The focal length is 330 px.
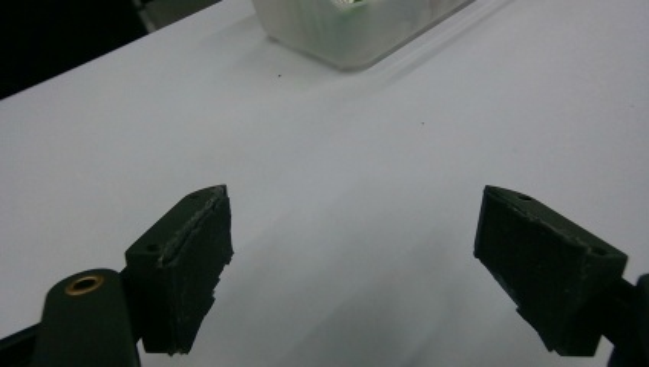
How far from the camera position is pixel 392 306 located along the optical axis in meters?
0.131

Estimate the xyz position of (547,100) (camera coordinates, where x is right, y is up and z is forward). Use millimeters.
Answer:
(135, 50, 197)

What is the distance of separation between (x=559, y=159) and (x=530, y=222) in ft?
0.383

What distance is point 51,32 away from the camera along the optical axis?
1143 millimetres

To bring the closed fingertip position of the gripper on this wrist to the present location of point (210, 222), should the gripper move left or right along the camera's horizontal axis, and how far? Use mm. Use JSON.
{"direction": "left", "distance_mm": 39}

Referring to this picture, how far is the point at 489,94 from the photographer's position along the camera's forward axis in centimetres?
20.9

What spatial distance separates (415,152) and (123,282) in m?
0.155

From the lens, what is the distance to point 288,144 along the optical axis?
20.6 cm

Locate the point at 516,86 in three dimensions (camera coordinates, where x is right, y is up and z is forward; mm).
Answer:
(124, 62, 210)

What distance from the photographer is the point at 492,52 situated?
0.240 meters

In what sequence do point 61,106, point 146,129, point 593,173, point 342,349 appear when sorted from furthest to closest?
point 61,106
point 146,129
point 593,173
point 342,349

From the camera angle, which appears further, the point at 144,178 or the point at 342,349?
the point at 144,178

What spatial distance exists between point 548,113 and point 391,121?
89mm

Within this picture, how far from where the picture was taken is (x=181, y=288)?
68 millimetres

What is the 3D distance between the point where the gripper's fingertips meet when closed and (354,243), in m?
0.046

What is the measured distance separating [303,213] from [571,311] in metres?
0.119

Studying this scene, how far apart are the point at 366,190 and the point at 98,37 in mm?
1372

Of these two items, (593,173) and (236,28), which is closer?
(593,173)

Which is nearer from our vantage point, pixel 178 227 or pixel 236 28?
pixel 178 227

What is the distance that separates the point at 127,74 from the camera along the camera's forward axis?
1.007 ft

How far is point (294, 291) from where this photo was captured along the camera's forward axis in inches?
5.60

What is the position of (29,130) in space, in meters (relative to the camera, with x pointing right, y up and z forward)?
(-0.238, 0.042, 0.267)

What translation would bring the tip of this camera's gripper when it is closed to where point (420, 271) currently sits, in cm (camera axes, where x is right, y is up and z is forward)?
(3.0, -3.1, 2.7)

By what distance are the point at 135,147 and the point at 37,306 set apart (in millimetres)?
111

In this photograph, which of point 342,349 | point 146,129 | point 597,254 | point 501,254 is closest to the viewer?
point 597,254

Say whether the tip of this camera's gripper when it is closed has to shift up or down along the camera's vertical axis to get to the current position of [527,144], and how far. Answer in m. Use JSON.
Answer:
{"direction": "up", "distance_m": 0.027}

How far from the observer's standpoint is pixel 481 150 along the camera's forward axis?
17.8cm
